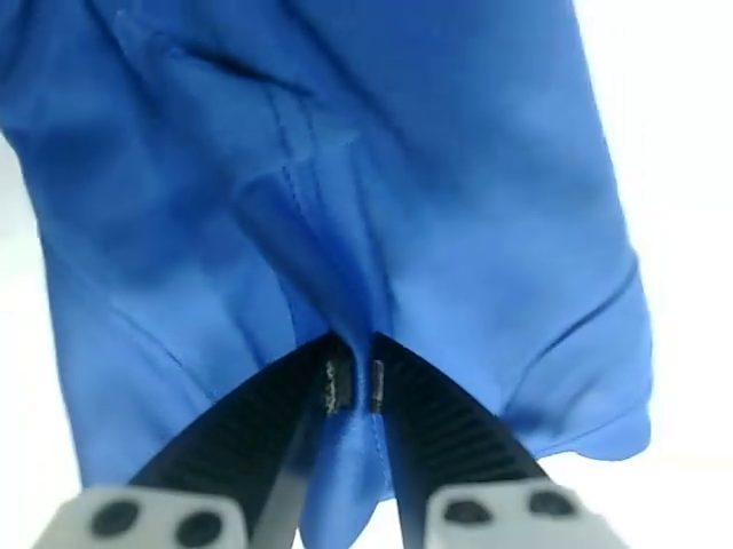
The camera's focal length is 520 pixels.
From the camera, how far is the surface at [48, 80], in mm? 120 mm
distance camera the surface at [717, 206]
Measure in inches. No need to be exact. 7 in
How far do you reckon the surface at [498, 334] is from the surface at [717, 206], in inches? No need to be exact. 3 in
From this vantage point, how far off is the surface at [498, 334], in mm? 153 mm
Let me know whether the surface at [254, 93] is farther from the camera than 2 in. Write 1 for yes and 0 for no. 1
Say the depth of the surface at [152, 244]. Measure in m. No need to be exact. 0.13 m
